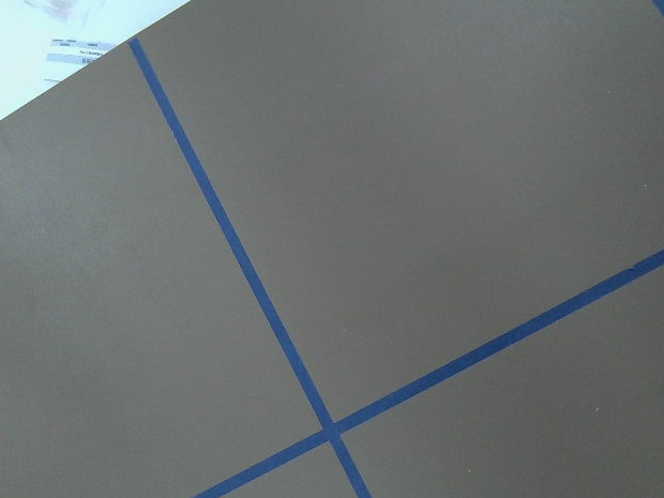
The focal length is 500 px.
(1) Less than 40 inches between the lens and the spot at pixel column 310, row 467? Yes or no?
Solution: yes
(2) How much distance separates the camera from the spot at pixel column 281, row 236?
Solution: around 16.8 inches
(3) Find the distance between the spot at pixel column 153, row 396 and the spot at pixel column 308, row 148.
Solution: around 10.0 inches
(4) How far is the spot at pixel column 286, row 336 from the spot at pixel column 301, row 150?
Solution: around 6.3 inches
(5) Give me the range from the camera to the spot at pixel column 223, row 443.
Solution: around 16.4 inches
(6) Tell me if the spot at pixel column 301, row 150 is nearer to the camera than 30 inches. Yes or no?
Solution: yes
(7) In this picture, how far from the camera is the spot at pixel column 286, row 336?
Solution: around 16.4 inches
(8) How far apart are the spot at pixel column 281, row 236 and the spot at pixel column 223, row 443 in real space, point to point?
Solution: around 7.2 inches
